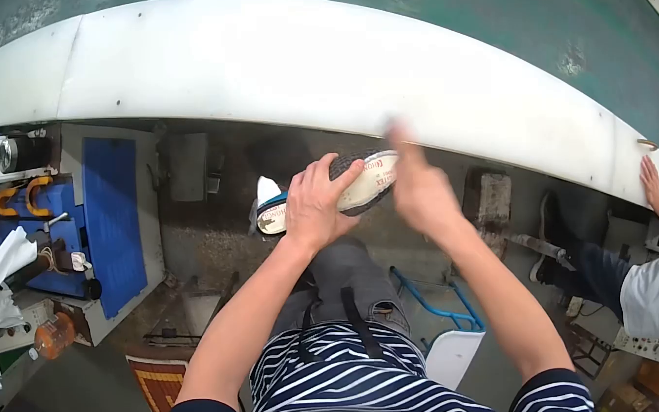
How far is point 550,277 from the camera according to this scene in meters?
1.331

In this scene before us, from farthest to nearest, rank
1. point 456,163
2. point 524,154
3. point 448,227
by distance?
point 456,163, point 524,154, point 448,227

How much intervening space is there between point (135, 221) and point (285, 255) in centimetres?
86.2

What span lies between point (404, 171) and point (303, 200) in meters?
0.148

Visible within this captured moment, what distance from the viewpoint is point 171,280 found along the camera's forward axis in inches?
47.74

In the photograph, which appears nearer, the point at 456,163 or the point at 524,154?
the point at 524,154

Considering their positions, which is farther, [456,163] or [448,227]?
[456,163]

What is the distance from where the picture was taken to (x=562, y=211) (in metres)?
1.339

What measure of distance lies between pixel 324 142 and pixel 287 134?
162mm

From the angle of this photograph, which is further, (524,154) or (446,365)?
(446,365)

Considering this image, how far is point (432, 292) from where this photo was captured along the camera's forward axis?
1300mm

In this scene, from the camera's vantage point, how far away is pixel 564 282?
4.071 feet

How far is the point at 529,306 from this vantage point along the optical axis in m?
0.300

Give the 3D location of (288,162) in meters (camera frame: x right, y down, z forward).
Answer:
(-0.175, -0.180, 1.251)

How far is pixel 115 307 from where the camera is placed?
30.27 inches

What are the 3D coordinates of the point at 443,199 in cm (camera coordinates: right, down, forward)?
(14.7, -0.9, 36.9)

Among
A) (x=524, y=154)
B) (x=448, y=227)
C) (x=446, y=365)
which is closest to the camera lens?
(x=448, y=227)

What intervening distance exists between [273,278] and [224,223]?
94.9 centimetres

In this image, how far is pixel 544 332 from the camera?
11.12 inches

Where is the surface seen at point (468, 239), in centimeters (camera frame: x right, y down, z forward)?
(17.7, 4.3, 35.5)

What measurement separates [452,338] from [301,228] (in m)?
0.795

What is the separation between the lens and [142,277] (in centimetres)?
97.4

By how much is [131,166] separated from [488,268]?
113.1 centimetres
